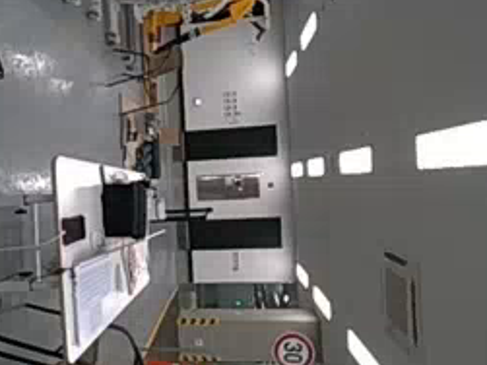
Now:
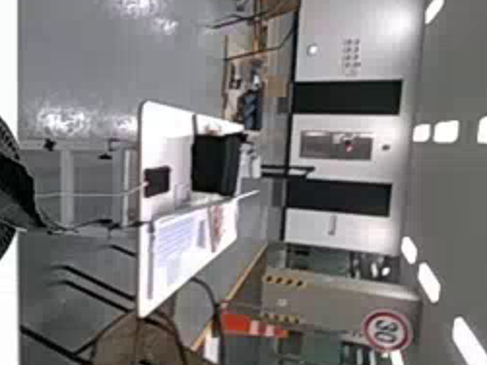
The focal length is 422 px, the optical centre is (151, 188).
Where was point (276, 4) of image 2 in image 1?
[162, 64]
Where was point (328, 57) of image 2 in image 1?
[212, 108]
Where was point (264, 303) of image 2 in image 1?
[182, 345]
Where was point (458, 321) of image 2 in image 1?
[350, 332]
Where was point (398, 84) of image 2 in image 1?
[273, 128]
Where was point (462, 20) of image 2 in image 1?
[313, 74]
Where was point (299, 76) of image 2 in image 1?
[189, 126]
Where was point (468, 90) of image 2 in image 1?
[327, 131]
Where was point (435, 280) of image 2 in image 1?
[326, 300]
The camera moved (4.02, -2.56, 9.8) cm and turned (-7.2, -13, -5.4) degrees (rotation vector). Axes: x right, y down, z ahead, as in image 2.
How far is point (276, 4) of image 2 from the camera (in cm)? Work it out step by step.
Same point in image 1: (162, 64)
Lens distortion: small
Corrected for the turn = (162, 64) rotated by (7.2, 13, 5.4) degrees = (279, 4)
Disparity in x = 279 − 276 = 3 px, too small to triangulate
Depth by eye ≈ 401.0 cm
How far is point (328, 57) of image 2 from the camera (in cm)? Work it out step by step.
Same point in image 1: (212, 108)
Lens distortion: small
Corrected for the turn = (212, 108) rotated by (7.2, 13, 5.4) degrees = (330, 56)
Disparity in x = 330 − 328 = 2 px, too small to triangulate
Depth by eye ≈ 892.7 cm
